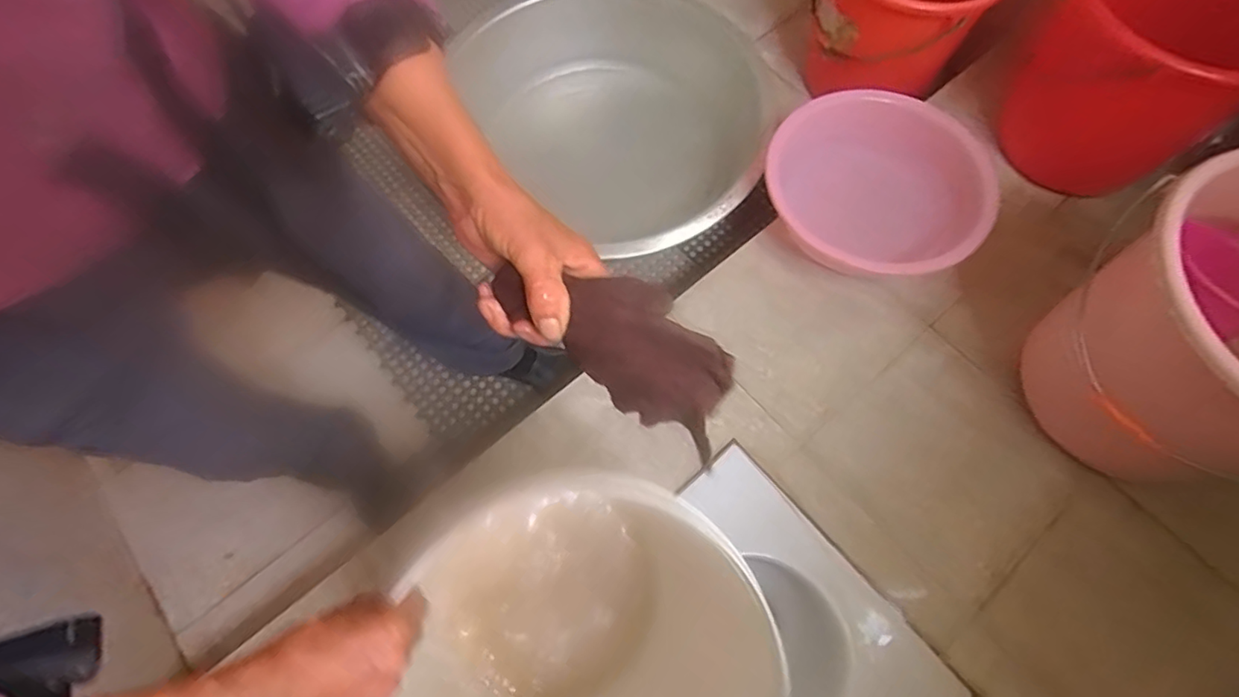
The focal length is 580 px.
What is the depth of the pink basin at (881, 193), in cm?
88.7
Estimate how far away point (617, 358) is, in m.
0.32
